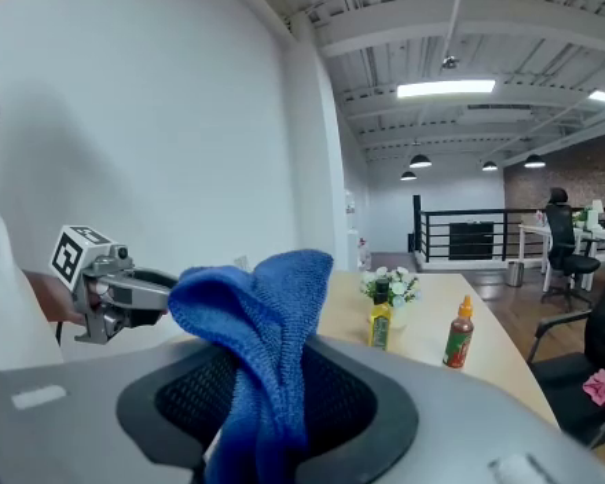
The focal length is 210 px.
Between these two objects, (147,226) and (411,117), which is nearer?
(147,226)

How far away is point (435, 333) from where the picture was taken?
56.2 centimetres

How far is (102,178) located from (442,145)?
6.88 m

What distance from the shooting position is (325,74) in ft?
5.33

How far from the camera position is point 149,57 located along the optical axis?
1.461 feet

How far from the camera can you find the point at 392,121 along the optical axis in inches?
165.73

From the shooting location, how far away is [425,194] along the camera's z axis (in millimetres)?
5412

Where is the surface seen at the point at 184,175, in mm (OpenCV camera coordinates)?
(-420, -242, 650)

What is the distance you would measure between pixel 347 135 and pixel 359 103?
0.63 metres

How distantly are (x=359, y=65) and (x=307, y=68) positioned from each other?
1.41 m

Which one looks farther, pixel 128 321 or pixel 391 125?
pixel 391 125

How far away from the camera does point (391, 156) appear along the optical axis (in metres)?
5.42

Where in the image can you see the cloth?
(267, 297)

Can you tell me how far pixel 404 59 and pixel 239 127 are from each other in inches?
104.87

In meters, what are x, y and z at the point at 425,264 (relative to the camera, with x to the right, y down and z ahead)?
(2.126, 0.398, 3.403)

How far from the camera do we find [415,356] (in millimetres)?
480

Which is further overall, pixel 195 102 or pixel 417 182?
pixel 417 182

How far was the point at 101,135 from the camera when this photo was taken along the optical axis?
367mm
